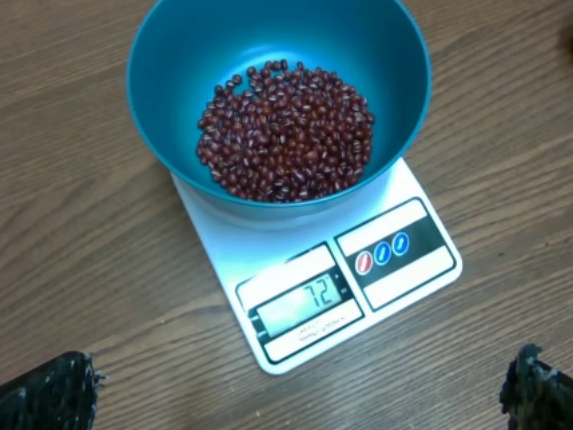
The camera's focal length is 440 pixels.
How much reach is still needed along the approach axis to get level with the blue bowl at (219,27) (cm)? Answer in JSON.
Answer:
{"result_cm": 24.8}
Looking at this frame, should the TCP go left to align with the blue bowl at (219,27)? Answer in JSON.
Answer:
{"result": true}
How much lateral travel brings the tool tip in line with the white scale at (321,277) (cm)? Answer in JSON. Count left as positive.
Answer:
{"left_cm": -1.1}
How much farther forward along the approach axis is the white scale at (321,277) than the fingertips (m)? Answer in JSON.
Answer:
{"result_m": 0.171}
